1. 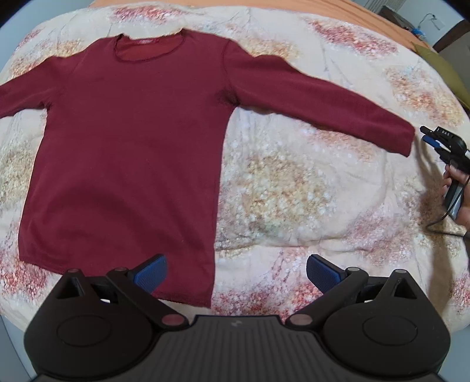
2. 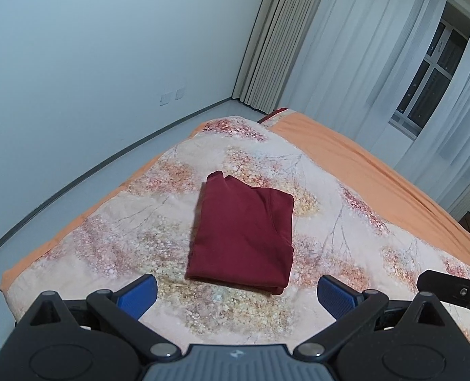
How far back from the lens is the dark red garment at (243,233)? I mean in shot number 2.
It's 49.2 centimeters away.
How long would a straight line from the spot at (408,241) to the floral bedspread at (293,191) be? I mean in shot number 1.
Looks like 28.0 centimeters.
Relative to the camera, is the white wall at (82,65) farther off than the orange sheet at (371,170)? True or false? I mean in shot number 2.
False
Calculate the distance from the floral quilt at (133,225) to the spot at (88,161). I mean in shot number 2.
About 107.6 centimeters, straight-line.
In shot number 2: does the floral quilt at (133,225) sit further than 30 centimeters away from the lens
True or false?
True
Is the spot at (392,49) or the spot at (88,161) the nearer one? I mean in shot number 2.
Should be the spot at (88,161).
